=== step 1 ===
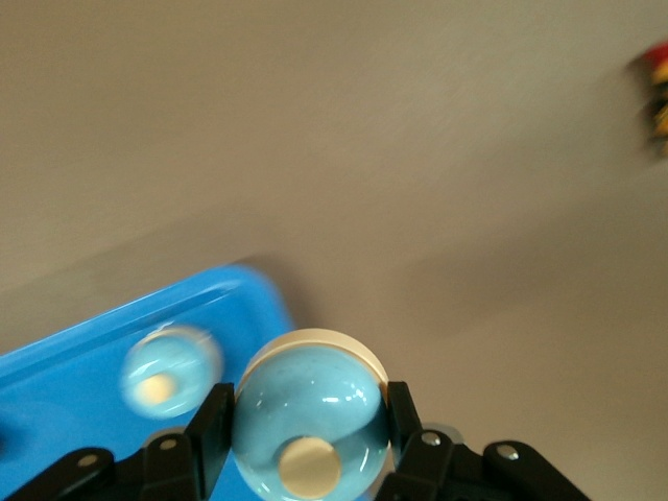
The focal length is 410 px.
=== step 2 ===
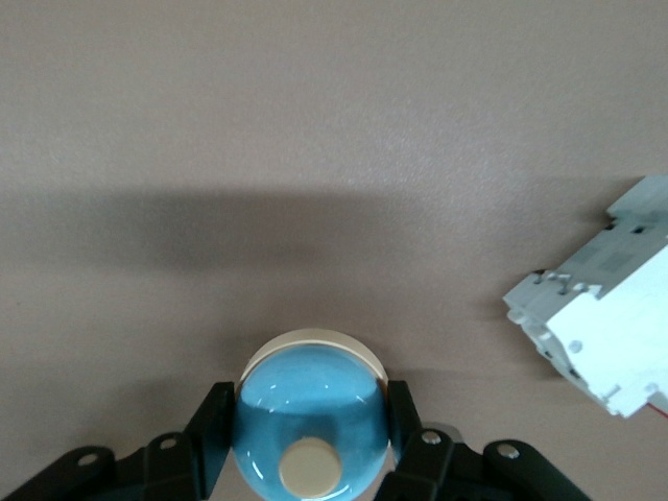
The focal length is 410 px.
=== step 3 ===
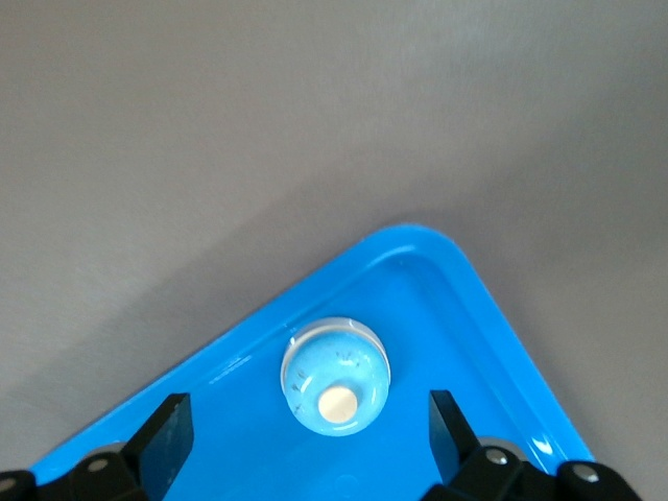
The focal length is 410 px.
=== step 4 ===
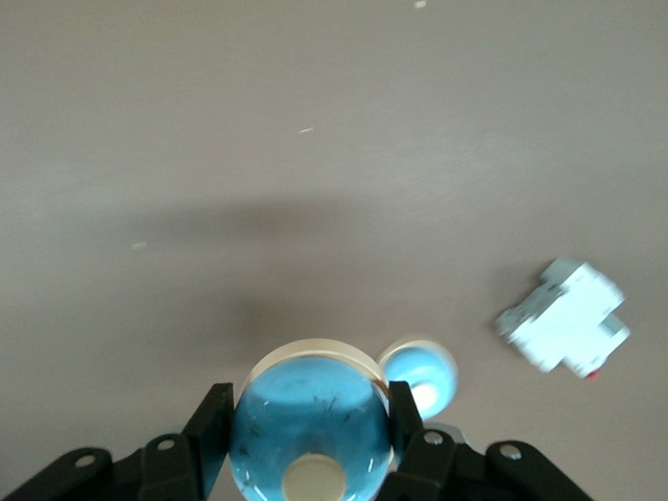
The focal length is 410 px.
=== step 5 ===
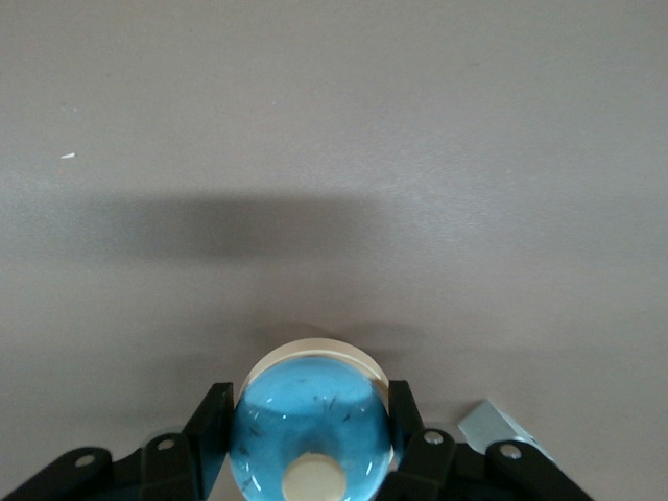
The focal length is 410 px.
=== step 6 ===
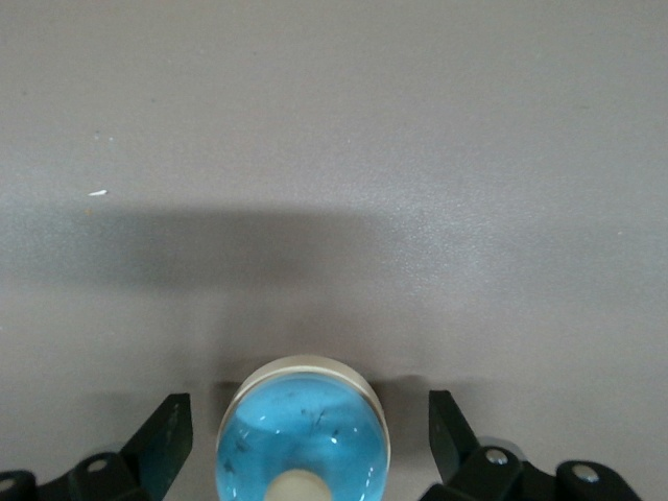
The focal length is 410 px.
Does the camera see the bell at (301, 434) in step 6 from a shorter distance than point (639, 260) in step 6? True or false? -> true
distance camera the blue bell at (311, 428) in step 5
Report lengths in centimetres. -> The blue bell at (311, 428) in step 5 sits about 12.5 cm away.
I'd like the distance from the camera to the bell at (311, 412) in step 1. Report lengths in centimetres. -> Around 12.9 cm.
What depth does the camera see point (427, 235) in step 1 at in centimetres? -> Approximately 30.7 cm.
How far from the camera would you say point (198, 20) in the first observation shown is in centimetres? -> Close to 28.5 cm.
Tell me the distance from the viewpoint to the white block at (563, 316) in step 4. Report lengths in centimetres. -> 29.7 cm.
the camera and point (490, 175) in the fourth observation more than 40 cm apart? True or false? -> false
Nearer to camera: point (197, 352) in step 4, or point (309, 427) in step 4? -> Point (309, 427) in step 4 is the nearer one.
